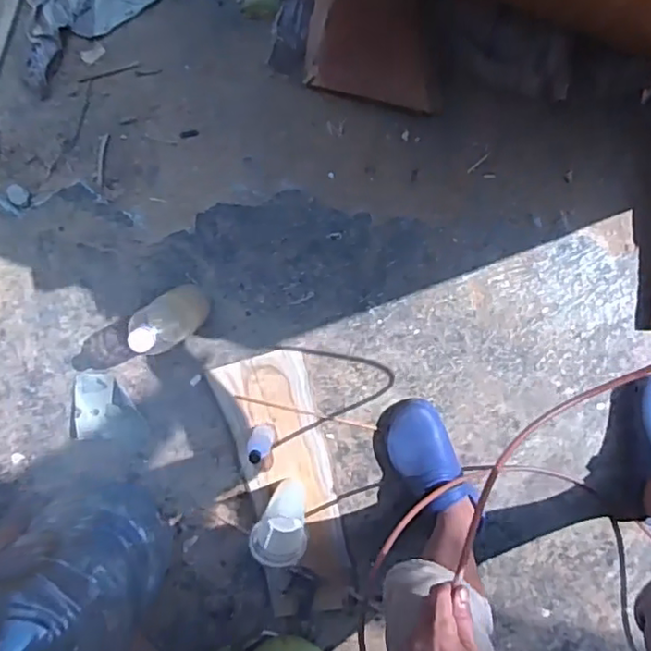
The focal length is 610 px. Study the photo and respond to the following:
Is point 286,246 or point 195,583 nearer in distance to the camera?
point 286,246

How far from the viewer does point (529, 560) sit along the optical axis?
1.131 m

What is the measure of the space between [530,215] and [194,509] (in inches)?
32.44

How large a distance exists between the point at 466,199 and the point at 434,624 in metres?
0.724

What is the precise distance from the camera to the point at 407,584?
0.730 m

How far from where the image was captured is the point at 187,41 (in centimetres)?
109.5

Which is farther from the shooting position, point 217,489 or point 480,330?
point 217,489

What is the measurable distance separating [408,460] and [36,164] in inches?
32.38

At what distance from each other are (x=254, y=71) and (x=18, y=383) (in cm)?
69.9

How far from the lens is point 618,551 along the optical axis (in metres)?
1.108

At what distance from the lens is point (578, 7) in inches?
34.72

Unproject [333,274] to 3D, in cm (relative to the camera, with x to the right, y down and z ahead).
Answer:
(1.7, -8.8, 106.6)

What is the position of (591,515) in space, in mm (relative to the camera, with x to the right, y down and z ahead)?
(495, 353, 1107)

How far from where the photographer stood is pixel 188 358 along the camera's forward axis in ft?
3.611

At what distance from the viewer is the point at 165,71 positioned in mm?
1090

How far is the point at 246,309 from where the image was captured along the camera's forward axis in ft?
3.548

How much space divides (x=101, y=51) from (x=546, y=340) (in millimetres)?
923

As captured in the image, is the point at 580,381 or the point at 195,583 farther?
the point at 195,583

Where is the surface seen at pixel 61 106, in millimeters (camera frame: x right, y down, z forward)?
(-447, -373, 1078)

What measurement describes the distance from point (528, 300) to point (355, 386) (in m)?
0.339

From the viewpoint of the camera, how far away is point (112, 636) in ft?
3.043
